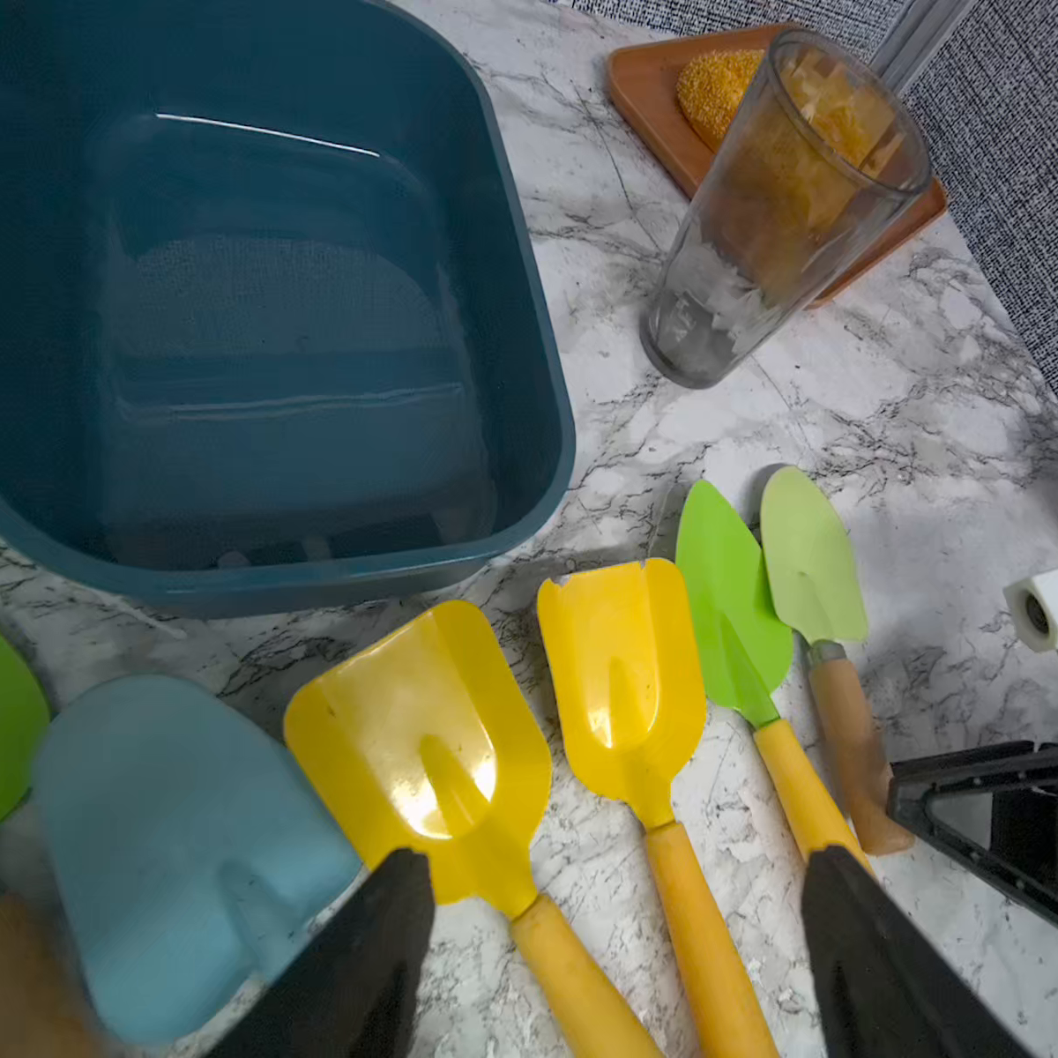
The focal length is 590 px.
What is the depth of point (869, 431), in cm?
38.8
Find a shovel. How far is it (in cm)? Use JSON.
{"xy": [616, 619], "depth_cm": 24.1}
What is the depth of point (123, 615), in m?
0.190
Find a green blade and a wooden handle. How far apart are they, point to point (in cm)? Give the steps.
Green blade: at (810, 553), depth ~ 31.4 cm
Wooden handle: at (716, 982), depth ~ 20.5 cm
Gap across the image ~ 15.3 cm
Depth gap = 31.4 - 20.5 = 10.9 cm
Distance = sqrt(gap across the image**2 + depth gap**2) = sqrt(15.3**2 + 10.9**2) = 18.8 cm
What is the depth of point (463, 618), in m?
0.210
